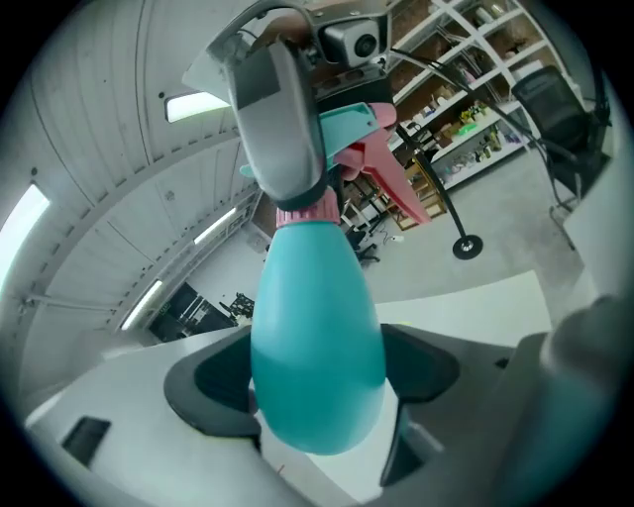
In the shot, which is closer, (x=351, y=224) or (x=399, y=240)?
(x=399, y=240)

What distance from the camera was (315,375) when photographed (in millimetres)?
63

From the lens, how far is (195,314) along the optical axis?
3.46m

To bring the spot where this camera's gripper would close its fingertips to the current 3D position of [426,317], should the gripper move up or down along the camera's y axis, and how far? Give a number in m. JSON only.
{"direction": "down", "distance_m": 0.144}

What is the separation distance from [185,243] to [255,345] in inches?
149.49

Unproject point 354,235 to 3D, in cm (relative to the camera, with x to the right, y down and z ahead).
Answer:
(54.6, -26.4, 207.0)

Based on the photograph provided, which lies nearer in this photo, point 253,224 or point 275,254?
point 275,254

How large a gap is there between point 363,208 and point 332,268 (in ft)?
10.30

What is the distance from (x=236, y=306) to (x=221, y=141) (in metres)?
2.17

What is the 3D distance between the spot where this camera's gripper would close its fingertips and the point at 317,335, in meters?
0.04

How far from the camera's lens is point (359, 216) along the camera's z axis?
2.99 metres

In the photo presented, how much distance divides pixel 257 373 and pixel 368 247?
7.921ft

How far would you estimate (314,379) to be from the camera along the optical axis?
0.204 feet

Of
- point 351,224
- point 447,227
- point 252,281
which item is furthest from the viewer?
point 252,281

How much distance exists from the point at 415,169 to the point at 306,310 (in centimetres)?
216.1

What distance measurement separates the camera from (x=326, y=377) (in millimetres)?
62

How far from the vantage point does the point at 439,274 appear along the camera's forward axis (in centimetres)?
115.0

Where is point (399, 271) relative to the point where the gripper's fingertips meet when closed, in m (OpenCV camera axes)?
(0.970, 0.157, 1.489)

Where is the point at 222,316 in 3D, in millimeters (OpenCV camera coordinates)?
(-2753, 1856, 3818)

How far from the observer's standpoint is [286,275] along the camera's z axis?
0.262ft

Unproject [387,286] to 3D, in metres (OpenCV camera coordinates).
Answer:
(0.829, 0.379, 1.597)

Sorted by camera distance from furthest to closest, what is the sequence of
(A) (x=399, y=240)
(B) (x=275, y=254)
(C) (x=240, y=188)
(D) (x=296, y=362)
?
(C) (x=240, y=188)
(A) (x=399, y=240)
(B) (x=275, y=254)
(D) (x=296, y=362)

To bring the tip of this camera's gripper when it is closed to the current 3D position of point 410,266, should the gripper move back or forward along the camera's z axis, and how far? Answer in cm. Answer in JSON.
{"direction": "forward", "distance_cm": 140.0}

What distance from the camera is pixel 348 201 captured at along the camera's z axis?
2892 millimetres

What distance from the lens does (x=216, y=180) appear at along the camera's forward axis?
244.4 cm

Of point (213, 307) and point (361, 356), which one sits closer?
point (361, 356)

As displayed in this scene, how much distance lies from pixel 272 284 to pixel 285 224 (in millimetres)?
37
